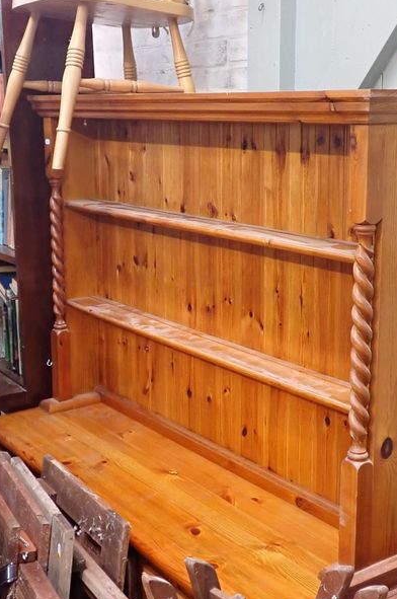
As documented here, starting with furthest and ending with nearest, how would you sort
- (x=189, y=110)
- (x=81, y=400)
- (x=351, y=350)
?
(x=81, y=400)
(x=189, y=110)
(x=351, y=350)

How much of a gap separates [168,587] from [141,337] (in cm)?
118

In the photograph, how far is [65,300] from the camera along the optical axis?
2.56 meters

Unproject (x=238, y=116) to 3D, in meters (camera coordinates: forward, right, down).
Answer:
(1.77, 0.08, -0.38)

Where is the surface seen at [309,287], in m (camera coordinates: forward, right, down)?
(1.85, 0.24, -0.03)

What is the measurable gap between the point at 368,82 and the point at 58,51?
3.33 ft

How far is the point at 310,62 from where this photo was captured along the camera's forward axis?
6.76 feet

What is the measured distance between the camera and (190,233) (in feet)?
7.16

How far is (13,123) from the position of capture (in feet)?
8.09

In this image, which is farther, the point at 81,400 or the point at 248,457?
the point at 81,400

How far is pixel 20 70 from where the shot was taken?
2362 mm

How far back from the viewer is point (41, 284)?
260 centimetres

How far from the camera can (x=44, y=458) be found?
2.02 m

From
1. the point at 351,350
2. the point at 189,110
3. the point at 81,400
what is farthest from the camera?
the point at 81,400

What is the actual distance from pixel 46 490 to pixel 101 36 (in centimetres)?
180

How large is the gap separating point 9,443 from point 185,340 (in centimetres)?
61

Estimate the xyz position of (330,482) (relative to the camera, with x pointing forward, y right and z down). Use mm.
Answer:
(1839, 288, 400)

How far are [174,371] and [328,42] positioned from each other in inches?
36.2

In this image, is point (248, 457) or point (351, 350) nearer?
point (351, 350)

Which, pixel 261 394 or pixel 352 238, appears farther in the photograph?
pixel 261 394

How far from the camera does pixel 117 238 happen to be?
2.49 m

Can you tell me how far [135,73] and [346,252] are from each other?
3.97 ft

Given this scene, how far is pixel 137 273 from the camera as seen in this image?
2423mm
